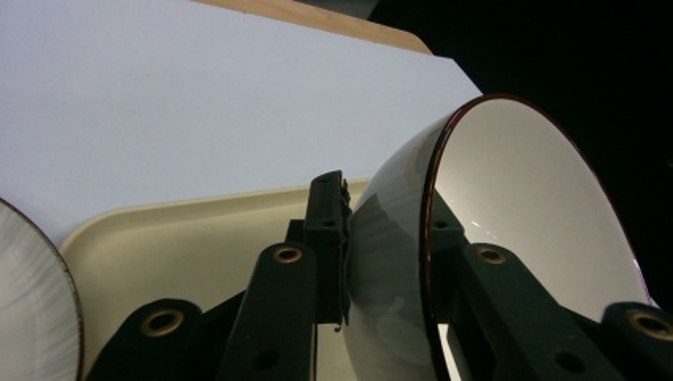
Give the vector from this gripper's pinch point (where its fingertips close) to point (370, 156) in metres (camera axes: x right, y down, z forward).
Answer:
(0.023, -0.041, 0.220)

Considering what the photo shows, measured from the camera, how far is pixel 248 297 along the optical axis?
0.061 meters

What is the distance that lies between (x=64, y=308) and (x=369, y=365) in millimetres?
129

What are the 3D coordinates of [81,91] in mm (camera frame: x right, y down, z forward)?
(-166, -65, 222)

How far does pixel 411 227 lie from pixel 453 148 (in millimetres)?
93

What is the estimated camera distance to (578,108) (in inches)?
35.11

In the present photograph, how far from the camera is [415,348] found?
0.069m

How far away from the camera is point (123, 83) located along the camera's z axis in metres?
0.241

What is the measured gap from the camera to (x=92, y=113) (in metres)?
0.217

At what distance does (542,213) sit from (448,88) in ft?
1.363

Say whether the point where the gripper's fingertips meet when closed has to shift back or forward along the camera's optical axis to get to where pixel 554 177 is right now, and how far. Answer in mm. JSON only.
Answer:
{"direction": "forward", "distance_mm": 50}

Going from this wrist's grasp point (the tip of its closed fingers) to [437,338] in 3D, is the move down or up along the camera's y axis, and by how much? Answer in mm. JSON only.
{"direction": "down", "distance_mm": 21}

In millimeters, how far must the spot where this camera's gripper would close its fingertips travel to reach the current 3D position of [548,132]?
96

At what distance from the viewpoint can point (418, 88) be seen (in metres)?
0.484

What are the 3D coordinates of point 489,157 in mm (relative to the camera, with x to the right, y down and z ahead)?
(73, -16, 164)

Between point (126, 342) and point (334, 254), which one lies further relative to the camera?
point (334, 254)

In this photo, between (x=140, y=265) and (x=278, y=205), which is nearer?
(x=140, y=265)

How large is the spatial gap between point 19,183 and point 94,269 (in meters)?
0.062

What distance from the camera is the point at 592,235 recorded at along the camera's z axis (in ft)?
0.530

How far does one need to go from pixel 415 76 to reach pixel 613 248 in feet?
1.291

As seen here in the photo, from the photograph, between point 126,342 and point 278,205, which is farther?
point 278,205

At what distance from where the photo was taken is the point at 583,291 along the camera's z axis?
0.158 m

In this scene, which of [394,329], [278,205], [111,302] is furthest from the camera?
[278,205]

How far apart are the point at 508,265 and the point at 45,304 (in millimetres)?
167

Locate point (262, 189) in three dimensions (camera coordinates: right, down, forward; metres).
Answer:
(-0.053, -0.001, 0.247)

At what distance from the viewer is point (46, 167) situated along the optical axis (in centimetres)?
18.5

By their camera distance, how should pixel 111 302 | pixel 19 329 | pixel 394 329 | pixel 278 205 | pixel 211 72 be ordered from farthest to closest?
pixel 211 72 → pixel 278 205 → pixel 111 302 → pixel 19 329 → pixel 394 329
